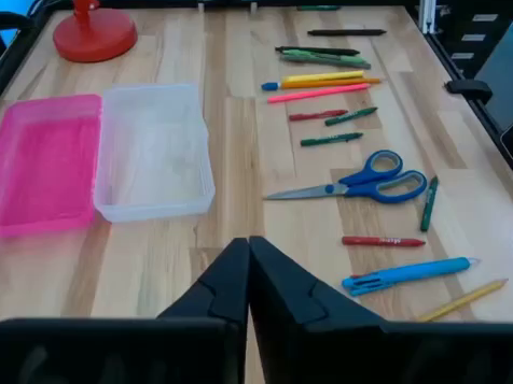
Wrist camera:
The yellow pencil @ (489, 287) would linger in the frame longest under a pan in which direction, left or right?
Answer: right
To guard the blue pen @ (382, 280) against a sideways collision with the yellow pencil @ (489, 287), on which side of the blue pen @ (382, 280) should a bumper go, right or left?
Answer: right
